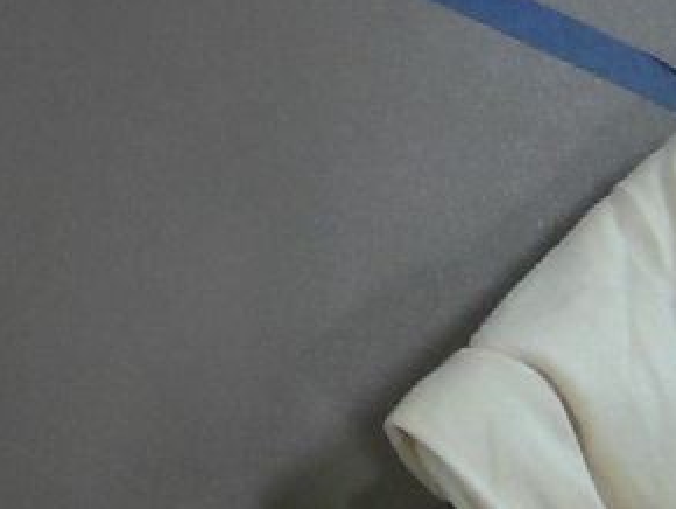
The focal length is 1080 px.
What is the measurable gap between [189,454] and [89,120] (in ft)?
0.209

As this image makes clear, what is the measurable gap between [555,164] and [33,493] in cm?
12.0

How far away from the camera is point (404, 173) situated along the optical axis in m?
0.212

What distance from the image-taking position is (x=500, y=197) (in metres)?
0.218

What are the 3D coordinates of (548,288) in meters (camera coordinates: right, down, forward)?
(0.037, 0.006, 0.200)

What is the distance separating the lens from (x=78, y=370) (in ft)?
0.607

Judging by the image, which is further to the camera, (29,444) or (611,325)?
(611,325)

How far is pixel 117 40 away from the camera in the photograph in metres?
0.202

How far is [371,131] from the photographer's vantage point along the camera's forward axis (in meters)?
0.213

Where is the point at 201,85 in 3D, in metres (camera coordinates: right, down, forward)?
(-0.026, -0.032, 0.205)

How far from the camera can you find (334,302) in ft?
0.662

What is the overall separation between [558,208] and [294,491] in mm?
78

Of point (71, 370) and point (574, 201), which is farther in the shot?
point (574, 201)

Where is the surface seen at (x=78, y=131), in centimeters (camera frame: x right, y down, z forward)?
(-4.7, -2.3, 19.5)

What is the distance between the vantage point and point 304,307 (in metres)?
0.200

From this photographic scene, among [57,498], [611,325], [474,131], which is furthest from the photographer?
[474,131]

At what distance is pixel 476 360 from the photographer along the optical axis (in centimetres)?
18.9

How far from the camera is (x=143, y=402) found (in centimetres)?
18.7

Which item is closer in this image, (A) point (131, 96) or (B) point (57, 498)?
(B) point (57, 498)

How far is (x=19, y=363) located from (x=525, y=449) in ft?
0.285

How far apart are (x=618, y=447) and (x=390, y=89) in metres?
0.079

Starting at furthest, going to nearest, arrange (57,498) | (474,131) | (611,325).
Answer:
(474,131) > (611,325) > (57,498)

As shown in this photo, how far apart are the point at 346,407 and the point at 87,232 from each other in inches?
2.23
